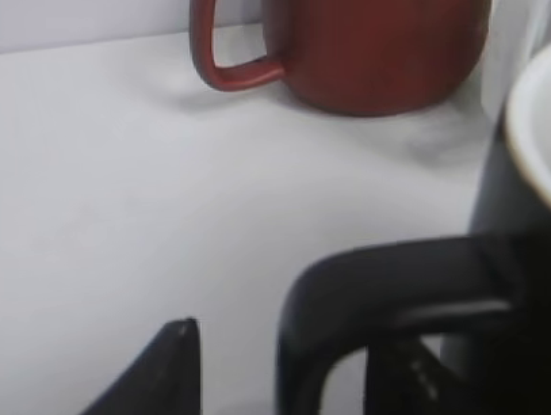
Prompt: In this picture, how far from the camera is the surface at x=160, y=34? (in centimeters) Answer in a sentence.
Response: The depth of the surface at x=160, y=34 is 33.8cm.

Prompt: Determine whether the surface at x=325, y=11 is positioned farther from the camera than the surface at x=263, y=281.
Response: yes

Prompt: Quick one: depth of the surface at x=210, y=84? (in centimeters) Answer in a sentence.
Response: The distance between the lens and the surface at x=210, y=84 is 24.8cm.

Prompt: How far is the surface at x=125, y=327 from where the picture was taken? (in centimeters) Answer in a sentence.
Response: The distance between the lens and the surface at x=125, y=327 is 17.5cm.

